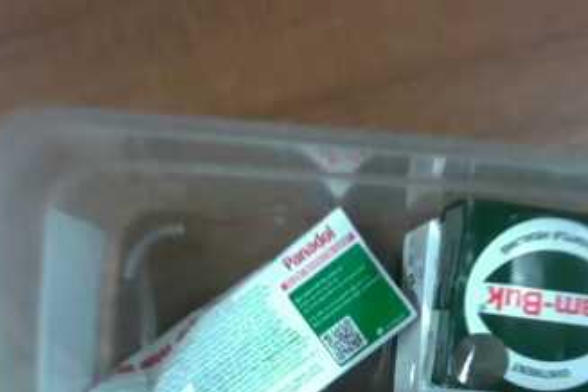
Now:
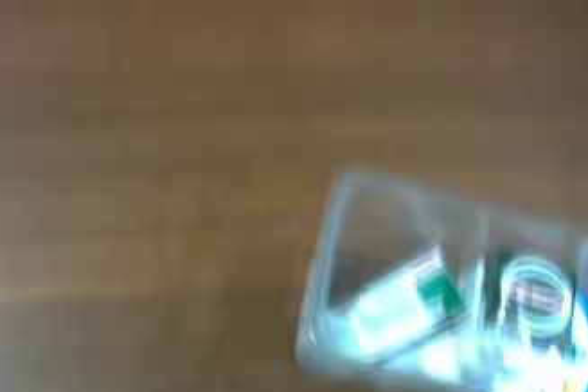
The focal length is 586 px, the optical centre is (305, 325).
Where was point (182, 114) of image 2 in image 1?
out of view
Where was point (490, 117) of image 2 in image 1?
out of view
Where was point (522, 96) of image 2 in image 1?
out of view
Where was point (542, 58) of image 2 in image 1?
out of view
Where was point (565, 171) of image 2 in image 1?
out of view
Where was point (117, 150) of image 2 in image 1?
out of view
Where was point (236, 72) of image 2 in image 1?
out of view
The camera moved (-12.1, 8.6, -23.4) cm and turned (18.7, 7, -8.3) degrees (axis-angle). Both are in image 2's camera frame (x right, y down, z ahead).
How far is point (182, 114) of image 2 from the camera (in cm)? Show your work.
Same point in image 1: out of view, so can't triangulate
Depth by eye: about 47.7 cm
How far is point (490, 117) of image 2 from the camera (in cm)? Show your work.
Same point in image 1: out of view, so can't triangulate
Depth by eye: about 54.5 cm
